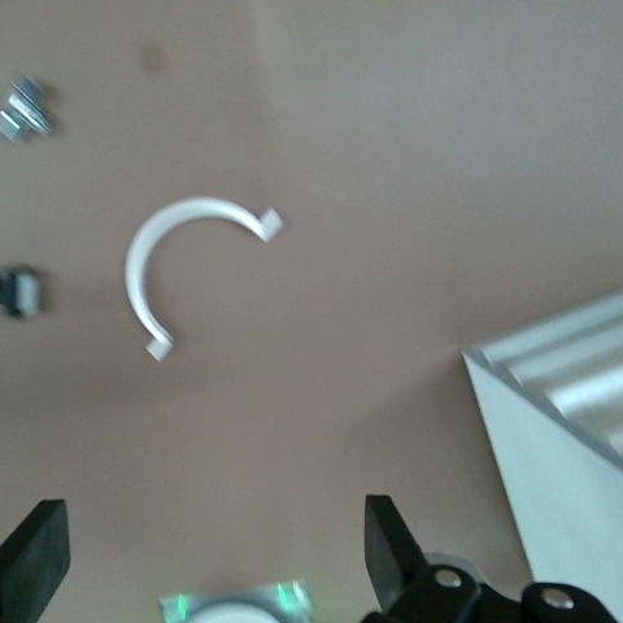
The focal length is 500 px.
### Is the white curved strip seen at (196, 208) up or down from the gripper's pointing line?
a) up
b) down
a) up

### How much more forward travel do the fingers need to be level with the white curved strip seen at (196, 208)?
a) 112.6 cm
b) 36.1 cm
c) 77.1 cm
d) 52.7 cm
b) 36.1 cm

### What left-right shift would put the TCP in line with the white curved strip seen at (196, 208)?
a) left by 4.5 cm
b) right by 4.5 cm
a) left by 4.5 cm

